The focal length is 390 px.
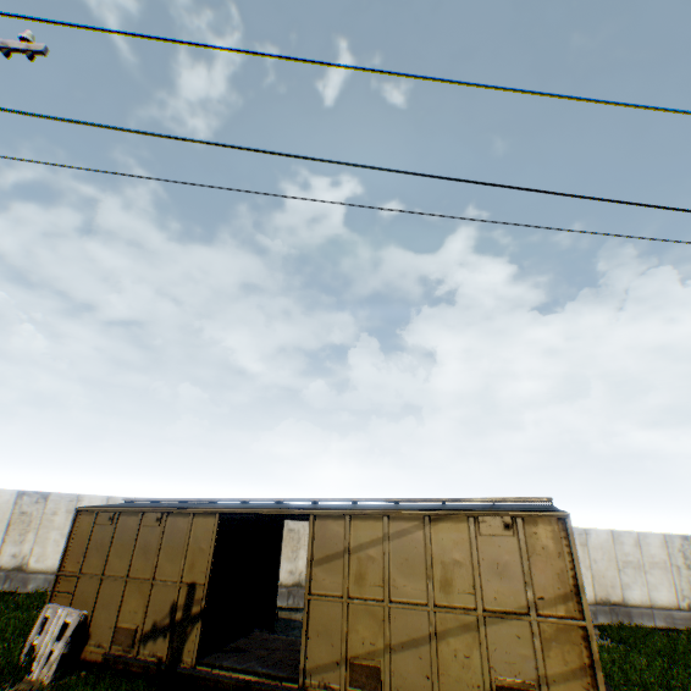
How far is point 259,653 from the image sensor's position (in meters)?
8.98

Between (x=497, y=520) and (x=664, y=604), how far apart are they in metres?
16.0

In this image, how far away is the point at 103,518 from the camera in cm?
1090

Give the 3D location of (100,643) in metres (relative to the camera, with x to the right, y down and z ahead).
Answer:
(-5.92, 7.25, 9.32)

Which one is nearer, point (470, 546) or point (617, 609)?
point (470, 546)

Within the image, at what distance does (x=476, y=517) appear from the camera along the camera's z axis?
757cm

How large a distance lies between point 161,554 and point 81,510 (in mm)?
3529

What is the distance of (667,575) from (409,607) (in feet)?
55.1

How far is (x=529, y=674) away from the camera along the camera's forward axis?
631cm

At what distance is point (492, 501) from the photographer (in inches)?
346

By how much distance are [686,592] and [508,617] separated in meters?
16.6

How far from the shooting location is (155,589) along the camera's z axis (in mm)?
9416

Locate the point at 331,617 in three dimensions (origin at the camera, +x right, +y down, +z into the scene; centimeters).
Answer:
(-28, 547, 774)

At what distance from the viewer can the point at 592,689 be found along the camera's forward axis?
5957 millimetres

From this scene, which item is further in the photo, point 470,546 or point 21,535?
point 21,535

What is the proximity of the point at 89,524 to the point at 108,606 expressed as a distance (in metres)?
2.38

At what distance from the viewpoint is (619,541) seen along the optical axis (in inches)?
679

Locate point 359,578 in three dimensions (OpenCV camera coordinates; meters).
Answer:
(0.29, 4.75, 7.86)

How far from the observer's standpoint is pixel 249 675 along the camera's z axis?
25.6ft

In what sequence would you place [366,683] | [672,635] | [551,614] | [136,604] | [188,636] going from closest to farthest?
[551,614] < [366,683] < [188,636] < [136,604] < [672,635]

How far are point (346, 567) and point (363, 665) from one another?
1632 mm

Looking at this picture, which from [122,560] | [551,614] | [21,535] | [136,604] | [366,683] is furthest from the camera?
[21,535]

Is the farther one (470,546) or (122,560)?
(122,560)
